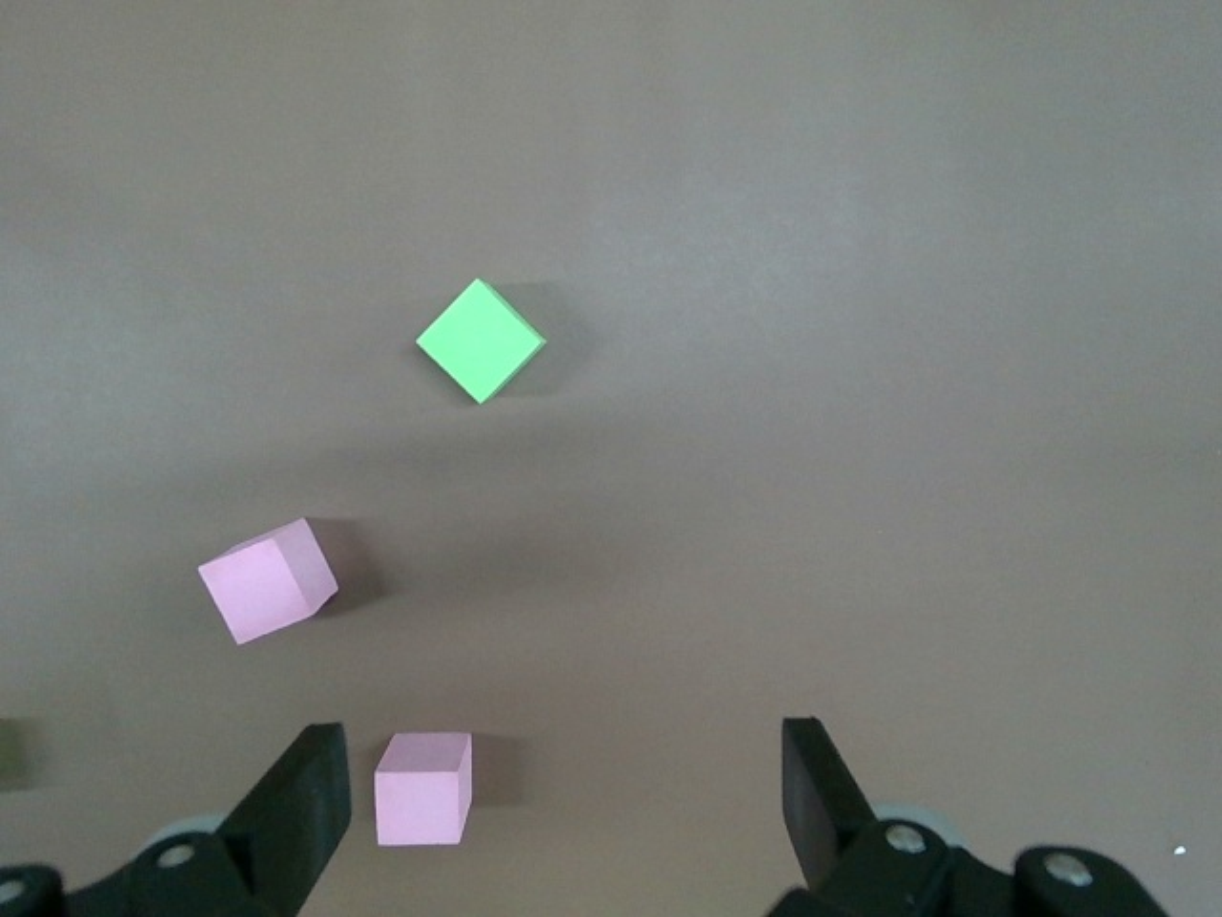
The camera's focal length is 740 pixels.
Prompt: Set the gripper width for the green block near x=482, y=342: how wide is it?
Response: 6.4 centimetres.

